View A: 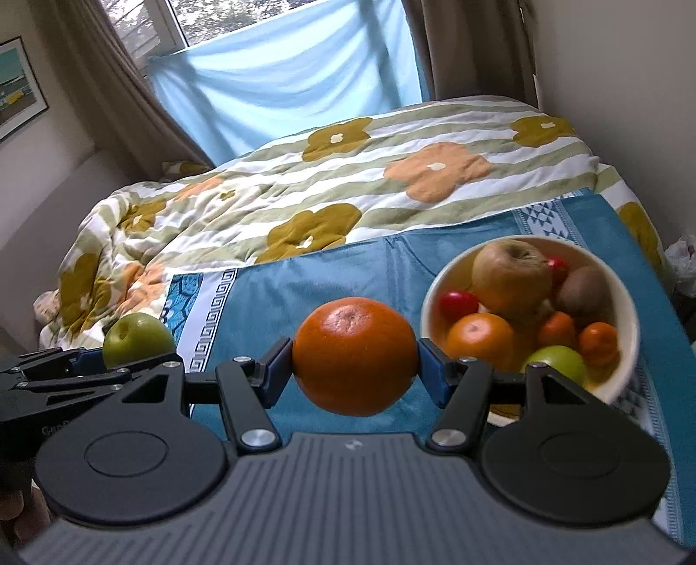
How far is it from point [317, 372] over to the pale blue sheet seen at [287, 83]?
157.2 centimetres
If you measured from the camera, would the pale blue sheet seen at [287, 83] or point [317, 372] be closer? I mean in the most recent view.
It looks like point [317, 372] is nearer.
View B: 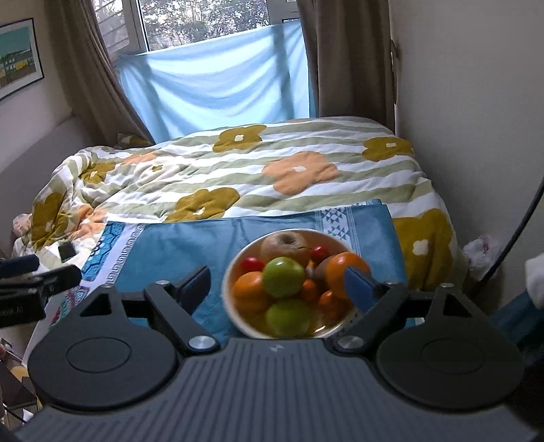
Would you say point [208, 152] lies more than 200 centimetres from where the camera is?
No
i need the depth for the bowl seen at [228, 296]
Somewhere near 33.6 centimetres.
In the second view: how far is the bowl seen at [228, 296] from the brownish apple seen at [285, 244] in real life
Close to 10.8 centimetres.
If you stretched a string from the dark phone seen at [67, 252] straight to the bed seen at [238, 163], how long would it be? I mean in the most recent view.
Estimated: 85.2 centimetres.
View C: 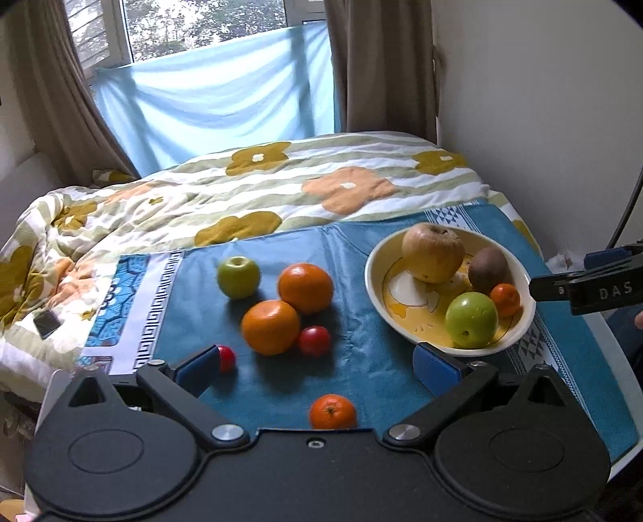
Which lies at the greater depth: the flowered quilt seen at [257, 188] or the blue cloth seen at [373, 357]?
The flowered quilt.
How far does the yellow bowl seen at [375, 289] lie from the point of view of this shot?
31.7 centimetres, roughly.
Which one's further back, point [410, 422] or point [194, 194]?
It would be point [194, 194].
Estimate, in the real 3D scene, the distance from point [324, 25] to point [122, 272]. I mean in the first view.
Around 131.3 centimetres, point to point.
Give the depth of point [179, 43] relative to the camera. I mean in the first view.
I'd say 114.7 centimetres.
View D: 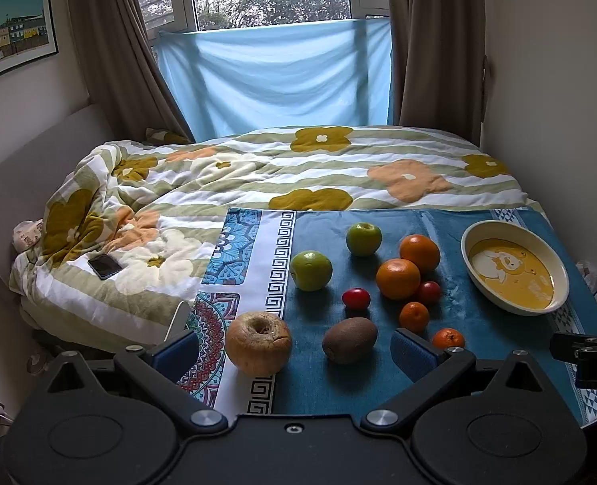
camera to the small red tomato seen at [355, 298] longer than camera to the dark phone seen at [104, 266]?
No
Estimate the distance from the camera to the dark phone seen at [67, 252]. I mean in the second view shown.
Approximately 78.6 centimetres.
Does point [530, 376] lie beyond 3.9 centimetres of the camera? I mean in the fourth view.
Yes
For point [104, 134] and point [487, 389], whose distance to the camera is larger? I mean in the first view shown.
Point [104, 134] lies farther out.
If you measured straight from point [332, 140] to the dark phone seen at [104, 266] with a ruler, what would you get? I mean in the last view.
Just about 101.5 centimetres.
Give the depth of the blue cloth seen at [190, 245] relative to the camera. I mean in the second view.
47.4 centimetres or so.
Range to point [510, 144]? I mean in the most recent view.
Its depth is about 111.3 centimetres.
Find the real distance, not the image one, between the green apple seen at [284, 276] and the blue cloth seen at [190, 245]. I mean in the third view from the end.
Looks like 24.9 centimetres.
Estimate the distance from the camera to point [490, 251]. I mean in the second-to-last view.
It's roughly 31.8 centimetres from the lens.
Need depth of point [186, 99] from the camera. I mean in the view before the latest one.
126.2 centimetres, roughly.
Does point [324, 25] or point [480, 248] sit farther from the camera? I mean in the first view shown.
Point [324, 25] is deeper.
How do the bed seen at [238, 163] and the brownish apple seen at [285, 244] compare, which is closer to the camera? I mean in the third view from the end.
That would be the brownish apple.
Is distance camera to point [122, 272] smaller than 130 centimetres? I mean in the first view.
Yes
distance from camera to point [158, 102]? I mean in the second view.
The camera is 153.8 centimetres from point [158, 102].
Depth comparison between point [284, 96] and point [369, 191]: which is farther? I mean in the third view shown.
point [284, 96]
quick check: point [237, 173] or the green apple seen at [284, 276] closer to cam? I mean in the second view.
The nearer one is the green apple seen at [284, 276].
